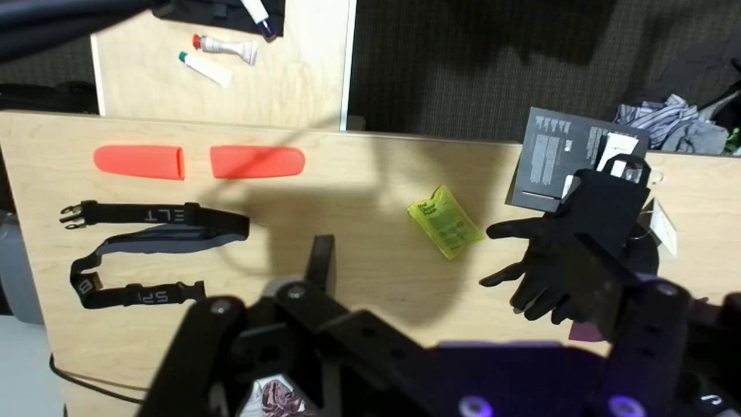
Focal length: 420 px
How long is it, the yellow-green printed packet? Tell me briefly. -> Estimated 0.086 metres.
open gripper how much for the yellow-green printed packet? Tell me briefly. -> 0.058 metres or so.
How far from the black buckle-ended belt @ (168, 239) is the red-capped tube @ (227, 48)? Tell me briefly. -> I'd say 0.264 metres.
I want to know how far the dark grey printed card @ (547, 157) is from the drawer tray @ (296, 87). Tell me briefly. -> The distance is about 0.348 metres.
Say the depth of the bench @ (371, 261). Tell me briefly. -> Roughly 0.602 metres from the viewpoint.
